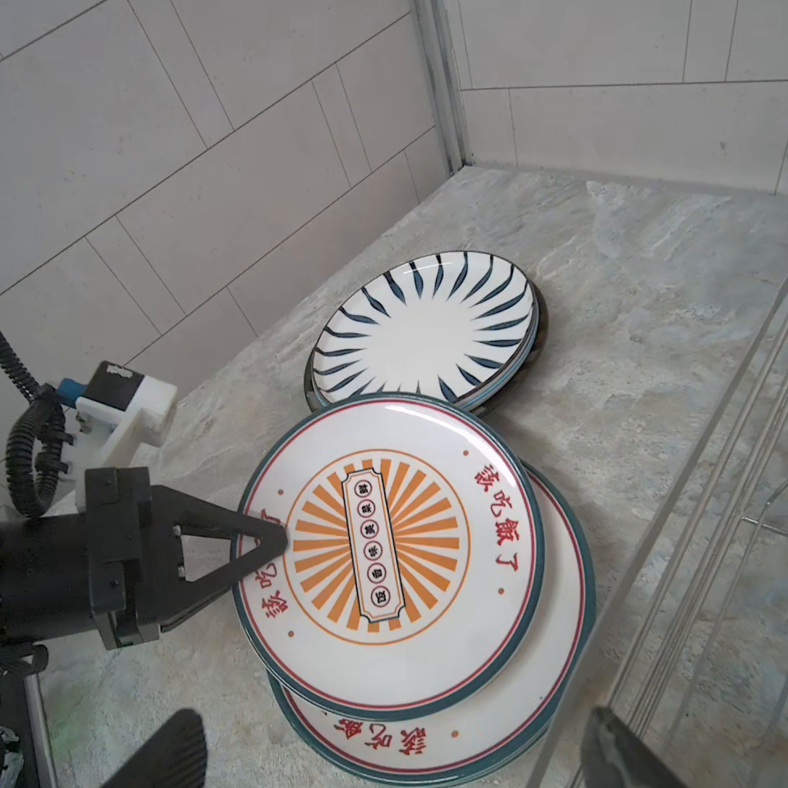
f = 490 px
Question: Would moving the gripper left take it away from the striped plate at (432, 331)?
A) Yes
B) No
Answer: A) Yes

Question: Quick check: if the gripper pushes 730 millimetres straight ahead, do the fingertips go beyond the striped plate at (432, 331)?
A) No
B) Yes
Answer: B) Yes

